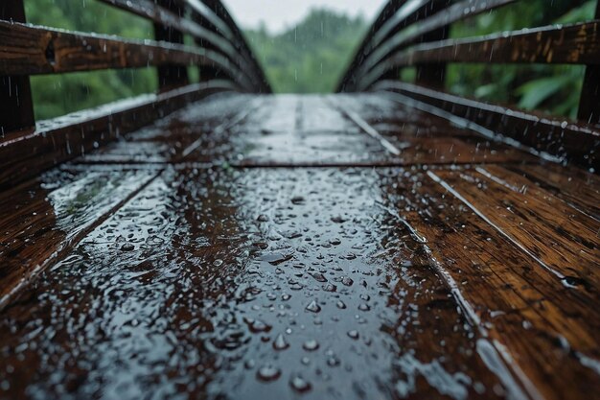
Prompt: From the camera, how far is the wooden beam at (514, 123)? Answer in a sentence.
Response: Looking through the camera, the wooden beam at (514, 123) is about 2.36 meters away.

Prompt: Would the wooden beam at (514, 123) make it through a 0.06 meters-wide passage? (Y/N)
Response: N.

